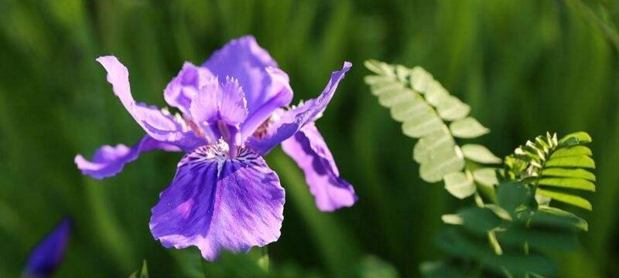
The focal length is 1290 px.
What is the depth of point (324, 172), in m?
0.46
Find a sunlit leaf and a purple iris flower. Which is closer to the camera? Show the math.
Sunlit leaf: at (569, 173), depth: about 40.4 cm
Purple iris flower: at (226, 150), depth: about 44.8 cm
Comparison: 40.4 < 44.8
Closer to the camera: sunlit leaf
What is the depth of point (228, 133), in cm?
44.9
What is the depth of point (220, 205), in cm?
40.8
